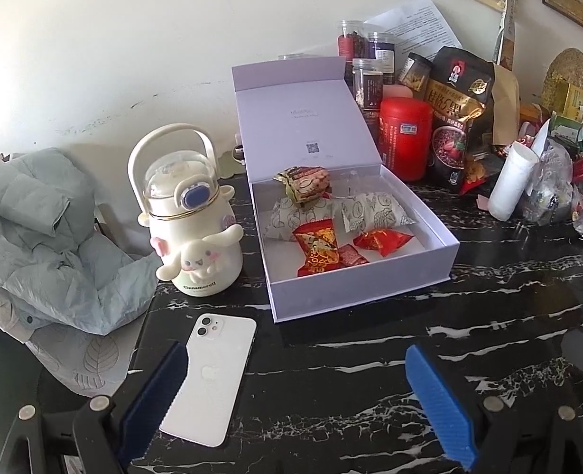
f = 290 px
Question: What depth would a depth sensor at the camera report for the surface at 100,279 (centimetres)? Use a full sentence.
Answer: Relative to the camera, the surface at 100,279 sits at a depth of 71.5 cm.

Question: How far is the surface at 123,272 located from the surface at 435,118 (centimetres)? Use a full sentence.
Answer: Measured in 3D, the distance from the surface at 123,272 to the surface at 435,118 is 85.1 cm.

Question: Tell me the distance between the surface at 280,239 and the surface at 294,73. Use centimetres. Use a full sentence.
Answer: The direct distance between the surface at 280,239 and the surface at 294,73 works out to 34.7 cm.

